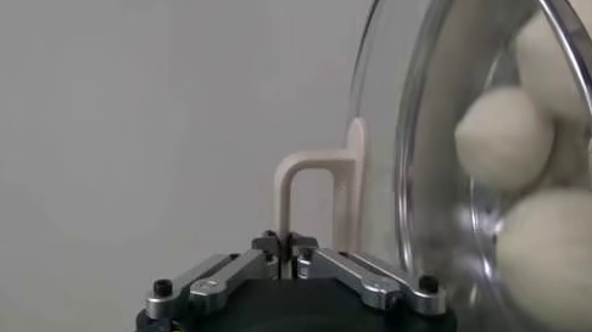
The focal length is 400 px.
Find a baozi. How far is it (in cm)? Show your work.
Location: (502, 136)
Edge pixels: (468, 111), (543, 166)
Size in the image = sqrt((543 - 468)^2 + (166 - 111)^2) = 93 px
Real size ≈ 6.1 cm
Distance = focal length * real size / size in the image = 400 * 6.1 / 93 = 26.2 cm
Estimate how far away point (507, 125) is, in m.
0.267
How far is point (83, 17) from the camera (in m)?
0.517
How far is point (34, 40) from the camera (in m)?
0.516
